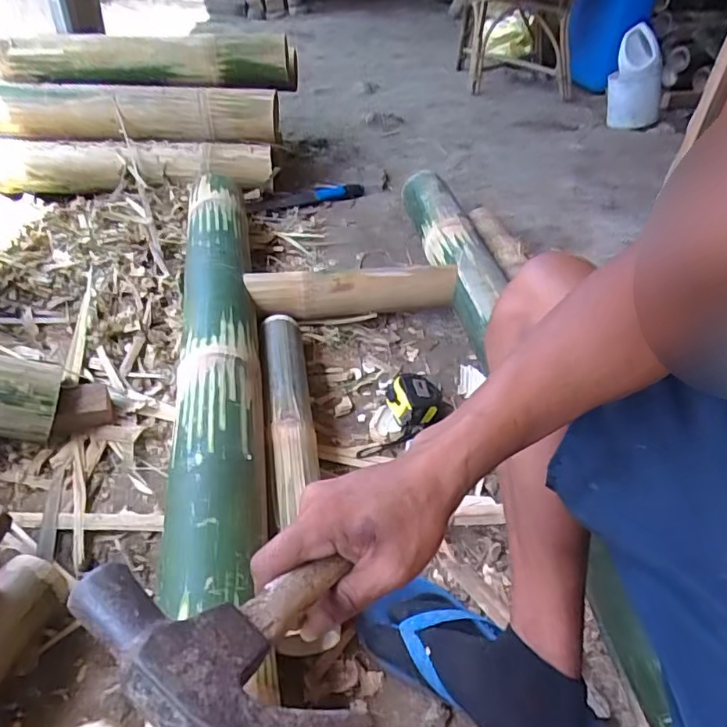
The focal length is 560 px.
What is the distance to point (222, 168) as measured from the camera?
3.911 ft

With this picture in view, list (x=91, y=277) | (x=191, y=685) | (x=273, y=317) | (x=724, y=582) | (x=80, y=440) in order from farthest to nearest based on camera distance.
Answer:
1. (x=91, y=277)
2. (x=273, y=317)
3. (x=80, y=440)
4. (x=724, y=582)
5. (x=191, y=685)

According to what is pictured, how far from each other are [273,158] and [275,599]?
111.2 centimetres

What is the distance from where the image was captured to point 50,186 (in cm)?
120.7

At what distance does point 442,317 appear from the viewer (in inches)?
40.17

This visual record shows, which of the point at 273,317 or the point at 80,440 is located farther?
the point at 273,317

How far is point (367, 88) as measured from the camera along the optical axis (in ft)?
6.747

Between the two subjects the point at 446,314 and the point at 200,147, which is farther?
the point at 200,147

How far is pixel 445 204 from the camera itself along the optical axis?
44.06 inches

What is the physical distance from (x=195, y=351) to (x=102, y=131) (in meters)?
0.701

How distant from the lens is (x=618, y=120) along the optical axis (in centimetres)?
190.9

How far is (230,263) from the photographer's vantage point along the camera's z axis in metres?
0.905

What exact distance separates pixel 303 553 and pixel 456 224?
2.846 feet

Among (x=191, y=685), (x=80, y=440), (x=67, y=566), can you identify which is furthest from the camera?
(x=80, y=440)

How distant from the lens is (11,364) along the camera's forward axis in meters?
0.717

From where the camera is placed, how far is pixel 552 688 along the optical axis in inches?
18.78

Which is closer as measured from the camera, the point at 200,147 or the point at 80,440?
the point at 80,440

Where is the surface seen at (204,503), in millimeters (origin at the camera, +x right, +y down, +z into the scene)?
(-163, 143, 578)

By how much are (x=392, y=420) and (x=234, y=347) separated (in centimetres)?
24.5

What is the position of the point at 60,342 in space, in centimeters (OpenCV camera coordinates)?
(-46.8, -3.3, 87.1)

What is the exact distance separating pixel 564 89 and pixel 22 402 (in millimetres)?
2399

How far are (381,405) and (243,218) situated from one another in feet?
1.579

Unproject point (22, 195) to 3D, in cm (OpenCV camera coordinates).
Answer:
(-73.4, -36.1, 121.4)
